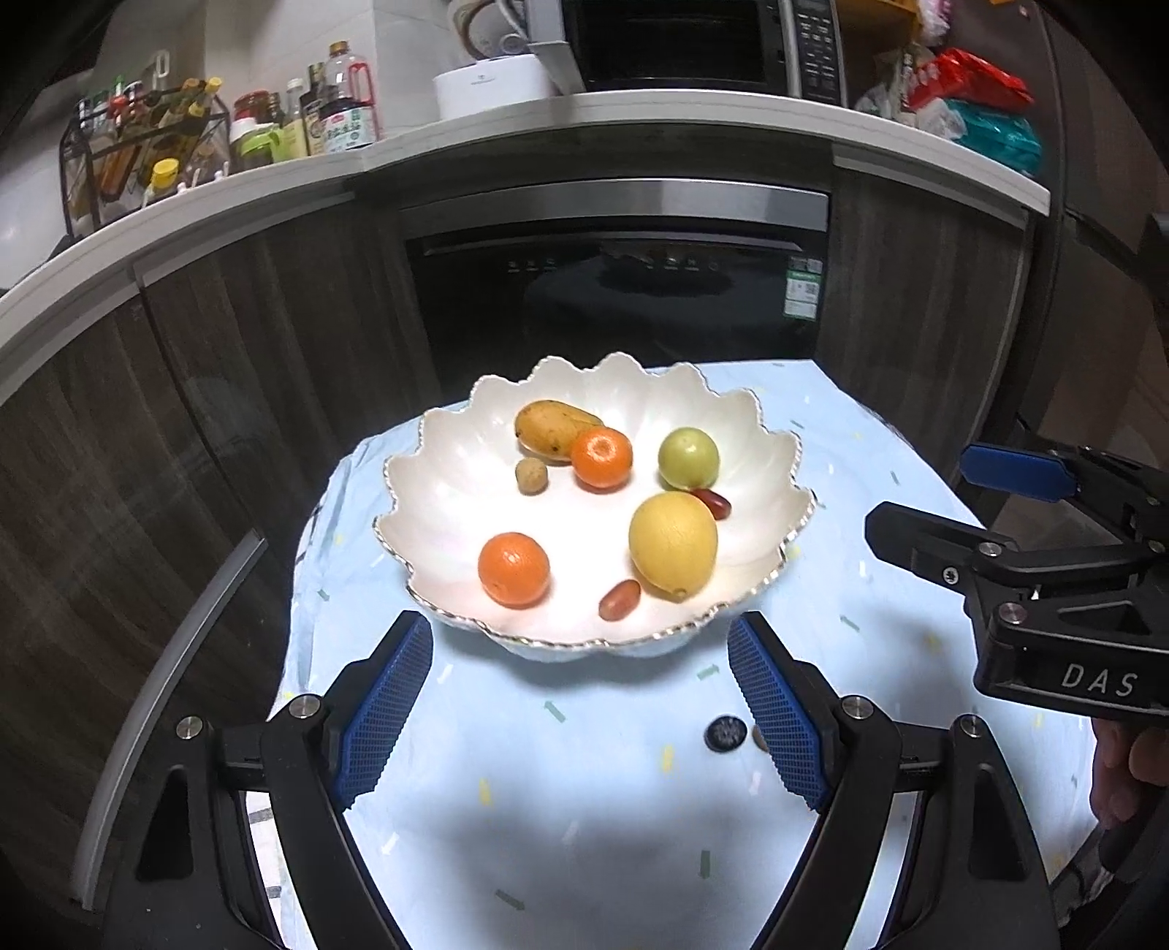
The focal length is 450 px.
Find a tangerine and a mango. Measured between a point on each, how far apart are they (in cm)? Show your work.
Tangerine: at (601, 459), depth ≈ 32.8 cm
Mango: at (550, 428), depth ≈ 35.4 cm
Offset in the image plane ≈ 4.7 cm
Depth offset = 35.4 − 32.8 = 2.6 cm
Distance = √(offset in the image plane² + depth offset²) = √(4.7² + 2.6²) = 5.4 cm
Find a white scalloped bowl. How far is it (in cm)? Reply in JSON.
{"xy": [439, 468], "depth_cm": 32.8}
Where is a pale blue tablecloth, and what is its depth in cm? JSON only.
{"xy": [585, 826], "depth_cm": 17.5}
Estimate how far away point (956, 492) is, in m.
0.58
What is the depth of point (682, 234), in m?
0.48
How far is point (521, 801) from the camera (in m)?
0.19
